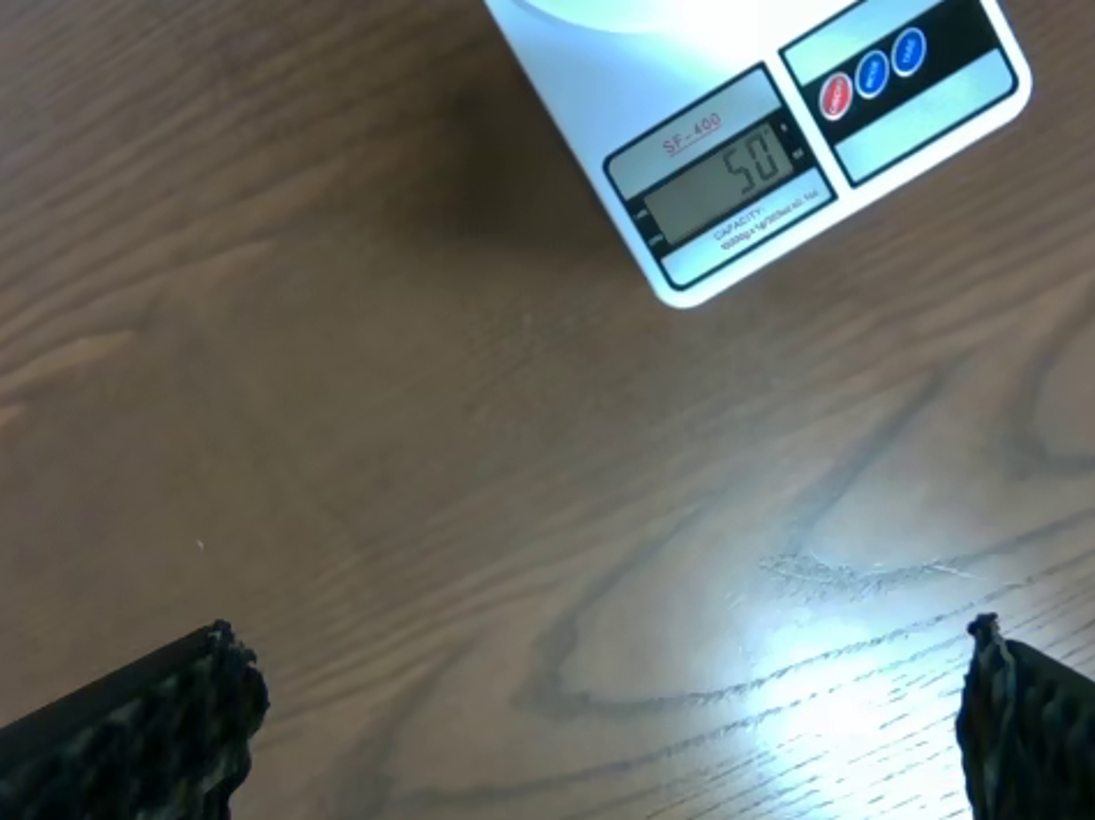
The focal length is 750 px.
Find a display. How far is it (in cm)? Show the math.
Location: (751, 165)
Endpoints: (658, 221), (782, 146)
Size in pixels = sqrt((782 - 658)^2 + (221 - 146)^2) = 145 px
Real size ≈ 5.1 cm
Depth = focal length * real size / size in pixels = 750 * 5.1 / 145 = 26.4 cm
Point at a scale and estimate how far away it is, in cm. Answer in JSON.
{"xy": [751, 114], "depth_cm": 26.4}
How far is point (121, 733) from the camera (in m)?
0.073
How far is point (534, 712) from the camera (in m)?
0.300
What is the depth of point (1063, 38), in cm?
27.1
